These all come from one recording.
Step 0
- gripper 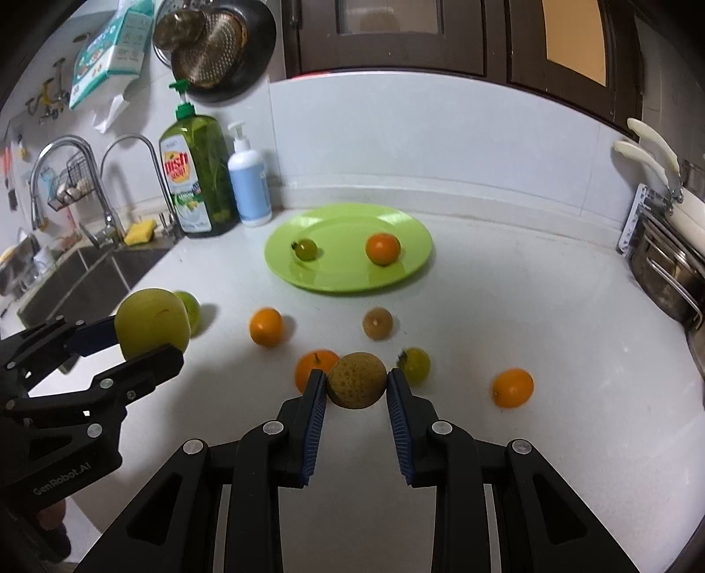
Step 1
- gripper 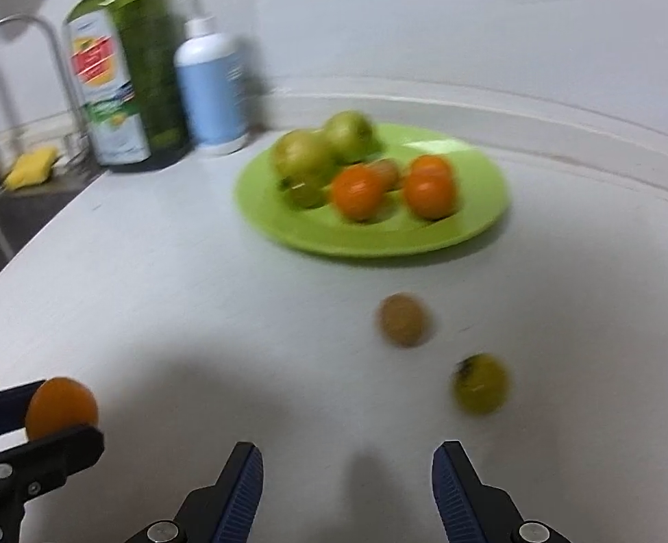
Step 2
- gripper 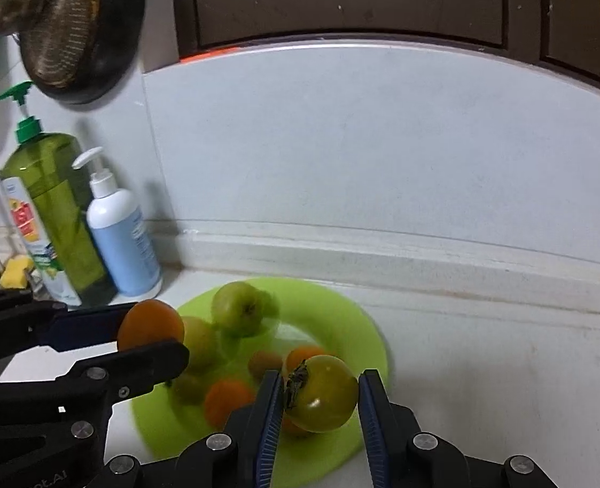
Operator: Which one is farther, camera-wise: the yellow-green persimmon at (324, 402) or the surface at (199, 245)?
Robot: the surface at (199, 245)
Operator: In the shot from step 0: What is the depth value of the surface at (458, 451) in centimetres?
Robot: 6.5 centimetres
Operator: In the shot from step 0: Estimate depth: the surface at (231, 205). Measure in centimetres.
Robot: 42.6 centimetres
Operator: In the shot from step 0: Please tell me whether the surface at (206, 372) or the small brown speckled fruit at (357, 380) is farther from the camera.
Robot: the surface at (206, 372)
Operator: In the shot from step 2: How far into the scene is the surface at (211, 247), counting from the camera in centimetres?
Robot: 38.8 centimetres
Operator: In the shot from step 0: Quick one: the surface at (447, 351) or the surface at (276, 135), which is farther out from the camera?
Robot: the surface at (276, 135)
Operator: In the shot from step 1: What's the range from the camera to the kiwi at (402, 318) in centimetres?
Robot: 22.1 centimetres
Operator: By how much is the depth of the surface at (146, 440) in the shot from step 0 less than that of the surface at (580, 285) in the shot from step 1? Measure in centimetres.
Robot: 9.2 centimetres
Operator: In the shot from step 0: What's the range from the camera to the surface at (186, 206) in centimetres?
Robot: 38.2 centimetres
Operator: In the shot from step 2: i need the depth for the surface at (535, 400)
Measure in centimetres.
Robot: 20.9 centimetres
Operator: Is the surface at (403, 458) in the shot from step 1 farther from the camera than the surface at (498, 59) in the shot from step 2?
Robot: no
